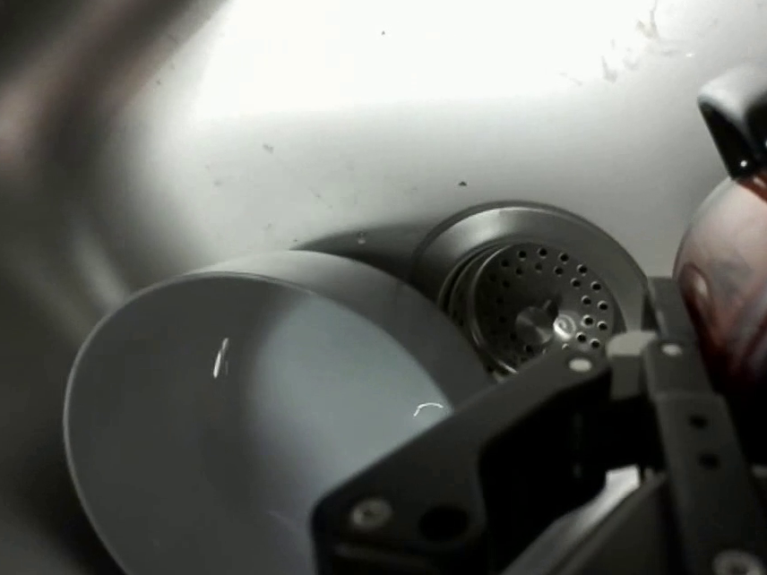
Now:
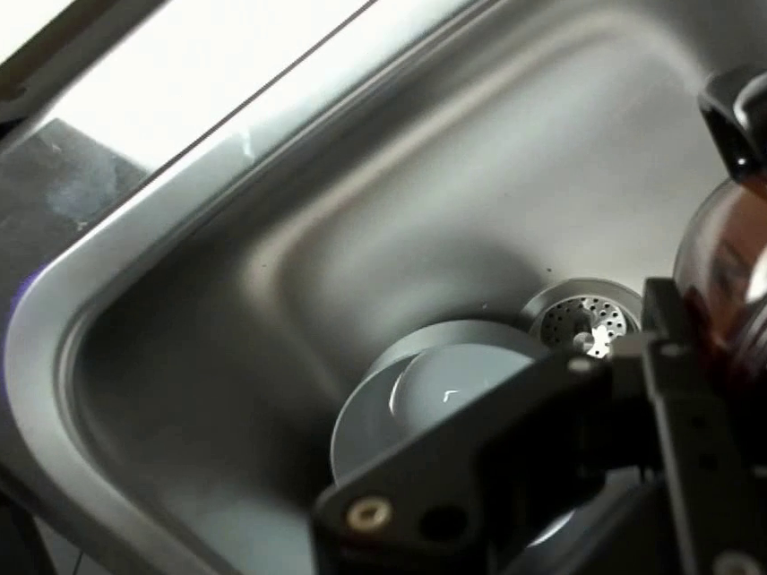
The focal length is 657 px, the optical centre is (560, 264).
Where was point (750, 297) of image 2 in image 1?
moved
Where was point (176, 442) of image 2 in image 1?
out of view
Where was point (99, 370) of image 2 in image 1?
out of view
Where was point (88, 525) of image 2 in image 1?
out of view
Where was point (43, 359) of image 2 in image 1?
out of view
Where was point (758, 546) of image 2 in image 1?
on the gripper
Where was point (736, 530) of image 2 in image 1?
on the gripper
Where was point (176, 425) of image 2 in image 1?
out of view
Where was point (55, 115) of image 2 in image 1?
out of view
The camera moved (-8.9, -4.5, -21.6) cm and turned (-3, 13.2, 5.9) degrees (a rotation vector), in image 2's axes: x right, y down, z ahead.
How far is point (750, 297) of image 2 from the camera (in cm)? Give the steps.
Match in image 1: it moved, so can't triangulate
Estimated depth: about 12.5 cm
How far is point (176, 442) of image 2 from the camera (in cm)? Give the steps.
Match in image 1: out of view, so can't triangulate
Estimated depth: about 39.1 cm
